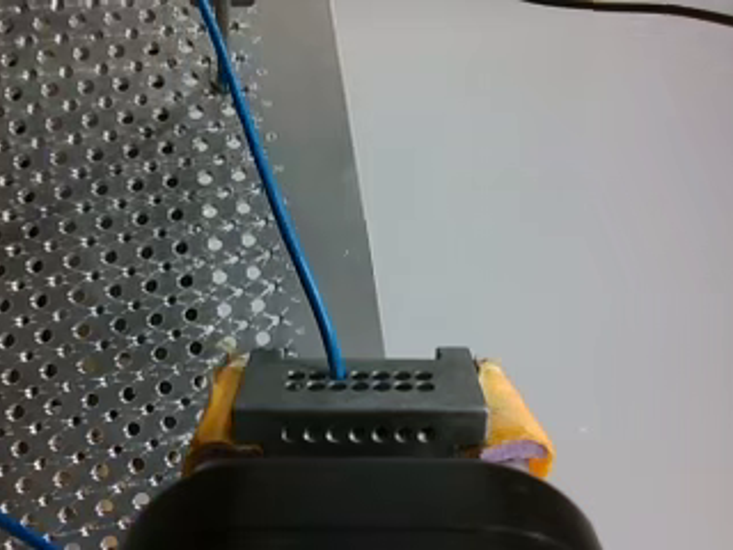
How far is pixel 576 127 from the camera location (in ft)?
1.529

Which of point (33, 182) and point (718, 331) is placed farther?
point (718, 331)

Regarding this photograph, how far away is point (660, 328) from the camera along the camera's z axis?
1.525 ft

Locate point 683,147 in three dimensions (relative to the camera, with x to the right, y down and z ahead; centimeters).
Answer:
(21.6, -8.6, 48.1)

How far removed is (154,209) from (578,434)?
299 mm

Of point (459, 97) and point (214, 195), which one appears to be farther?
point (459, 97)

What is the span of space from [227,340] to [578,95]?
0.281 metres

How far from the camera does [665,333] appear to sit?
1.527 ft

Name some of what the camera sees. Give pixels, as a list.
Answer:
- blue cable (278, 216)
- connector (360, 397)

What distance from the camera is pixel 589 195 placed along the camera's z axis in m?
0.463

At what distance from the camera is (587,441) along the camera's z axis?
0.446 m

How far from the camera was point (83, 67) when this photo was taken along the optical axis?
404mm

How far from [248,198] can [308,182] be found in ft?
0.124

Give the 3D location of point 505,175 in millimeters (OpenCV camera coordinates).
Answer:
(90, -65, 452)

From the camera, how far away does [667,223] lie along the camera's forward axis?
47.3 centimetres

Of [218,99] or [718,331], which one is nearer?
[218,99]

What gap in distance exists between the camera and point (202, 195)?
16.09 inches

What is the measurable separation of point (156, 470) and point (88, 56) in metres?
0.244
